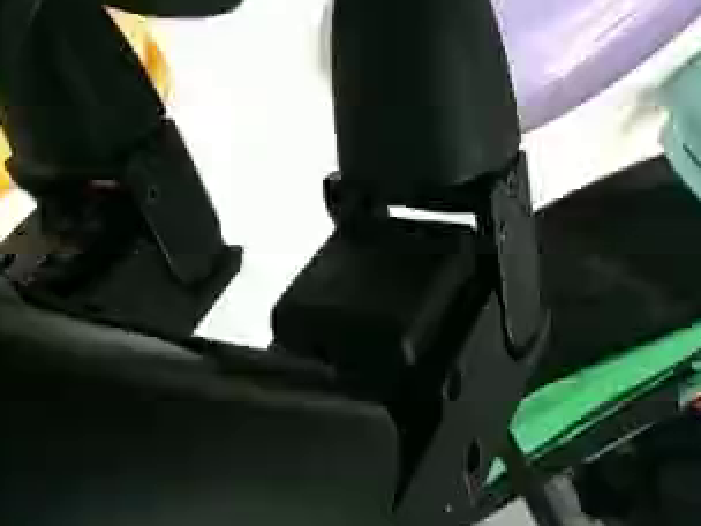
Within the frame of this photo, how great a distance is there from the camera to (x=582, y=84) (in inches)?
16.70

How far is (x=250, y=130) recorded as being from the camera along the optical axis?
350 millimetres

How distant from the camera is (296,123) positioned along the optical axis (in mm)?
360

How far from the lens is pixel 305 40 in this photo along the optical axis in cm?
31.5

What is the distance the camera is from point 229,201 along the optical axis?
39.3cm

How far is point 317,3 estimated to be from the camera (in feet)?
0.982

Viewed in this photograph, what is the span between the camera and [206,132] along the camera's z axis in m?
0.337

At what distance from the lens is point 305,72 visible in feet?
1.089
